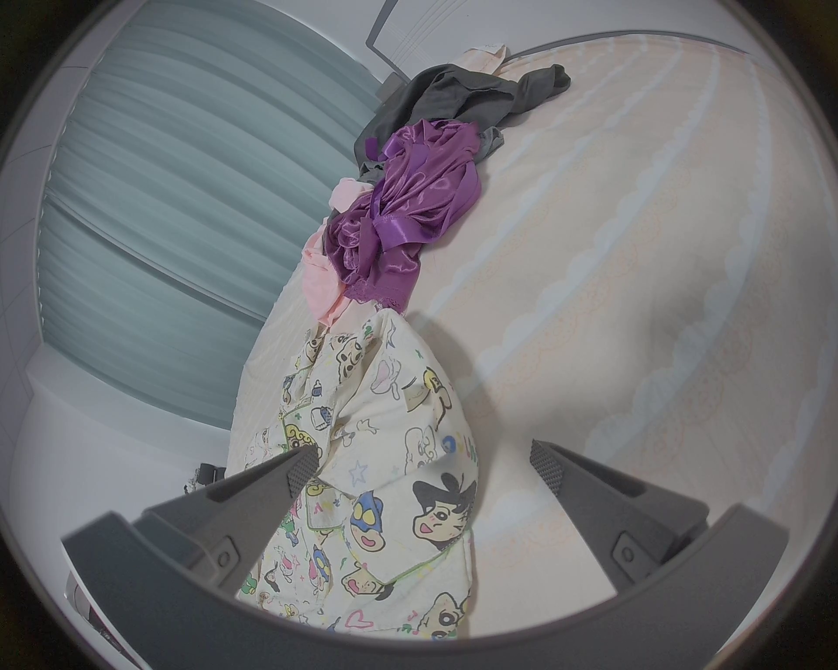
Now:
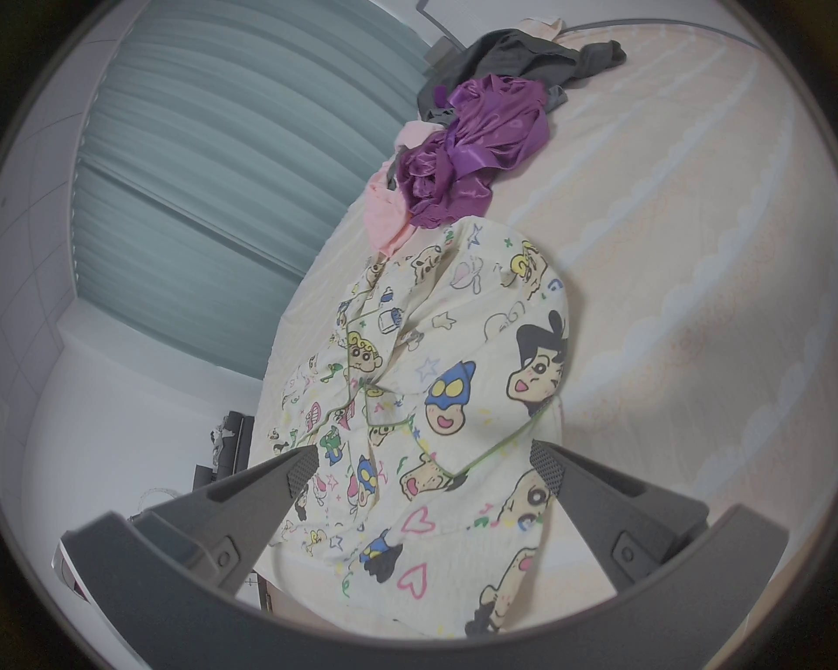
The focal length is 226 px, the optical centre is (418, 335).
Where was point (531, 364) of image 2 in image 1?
[433, 512]
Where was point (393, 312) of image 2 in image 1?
[322, 410]
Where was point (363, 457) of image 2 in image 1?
[316, 546]
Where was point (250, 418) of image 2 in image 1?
[222, 470]
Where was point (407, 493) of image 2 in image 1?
[350, 591]
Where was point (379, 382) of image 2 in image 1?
[320, 475]
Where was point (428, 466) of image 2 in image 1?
[363, 572]
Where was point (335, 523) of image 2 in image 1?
[303, 601]
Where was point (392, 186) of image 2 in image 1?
[325, 253]
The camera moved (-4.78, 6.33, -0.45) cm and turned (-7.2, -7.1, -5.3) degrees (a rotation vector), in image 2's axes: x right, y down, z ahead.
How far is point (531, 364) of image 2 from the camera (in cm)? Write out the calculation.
Match in image 1: (433, 512)
Lens distortion: too large to triangulate
Estimated depth: about 11.1 cm
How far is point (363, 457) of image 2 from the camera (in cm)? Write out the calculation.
Match in image 1: (316, 546)
Lens distortion: too large to triangulate
Estimated depth: about 21.6 cm
